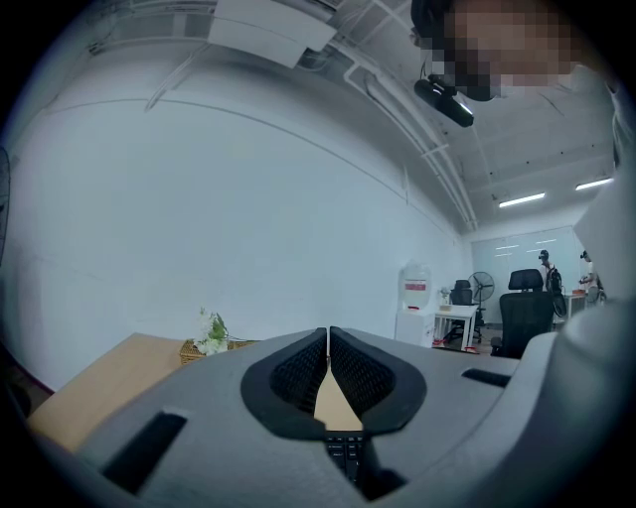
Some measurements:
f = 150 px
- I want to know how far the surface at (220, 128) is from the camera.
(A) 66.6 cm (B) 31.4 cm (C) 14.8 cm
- (A) 66.6 cm
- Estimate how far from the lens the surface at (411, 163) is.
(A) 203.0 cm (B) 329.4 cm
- (A) 203.0 cm
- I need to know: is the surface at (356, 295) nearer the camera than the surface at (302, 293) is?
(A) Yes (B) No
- (B) No
